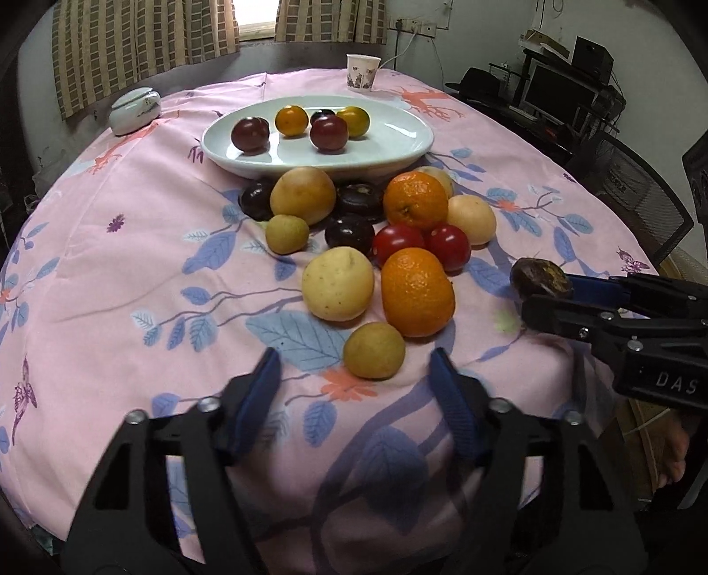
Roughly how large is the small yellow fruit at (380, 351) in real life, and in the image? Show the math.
Physical span ≈ 2.9 cm
Endpoints: (343, 346), (405, 355)
Span in the image = sqrt((405 - 343)^2 + (355 - 346)^2) = 63 px
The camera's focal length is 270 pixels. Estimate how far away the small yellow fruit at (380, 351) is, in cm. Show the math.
Depth = focal length * physical span / span in the image = 270 * 2.9 / 63 = 12.4 cm
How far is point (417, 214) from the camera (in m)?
0.170
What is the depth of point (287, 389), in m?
0.114
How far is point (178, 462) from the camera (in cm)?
7.8
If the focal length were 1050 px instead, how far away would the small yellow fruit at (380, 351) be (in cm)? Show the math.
Depth = focal length * physical span / span in the image = 1050 * 2.9 / 63 = 48.3 cm
